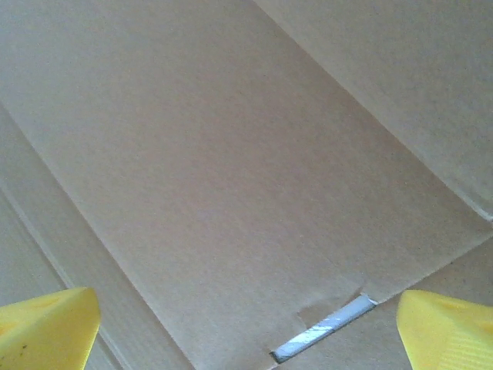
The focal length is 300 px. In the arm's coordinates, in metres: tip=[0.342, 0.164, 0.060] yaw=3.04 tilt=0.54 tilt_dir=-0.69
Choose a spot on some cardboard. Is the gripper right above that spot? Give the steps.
Cardboard: at (192, 173)
Spot straight below the gripper: (294, 257)
Offset right in the image ≈ -0.052 m
Offset up in the image ≈ 0.035 m
Image right, in the arm's axes = (cos(yaw), sin(yaw)) = (cos(3.04), sin(3.04)) = (-0.995, 0.101)
Image up, in the arm's axes = (-sin(yaw), cos(yaw)) = (-0.101, -0.995)
Move = offset right × image right + offset up × image up = -0.052 × (-0.995, 0.101) + 0.035 × (-0.101, -0.995) = (0.048, -0.040) m
New position = tip + move = (0.342, 0.164) + (0.048, -0.040) = (0.390, 0.124) m
Length of the move = √(0.048² + (-0.040)²) = 0.062 m
Lined up (within 0.02 m)? 0.062 ≥ 0.02, so no
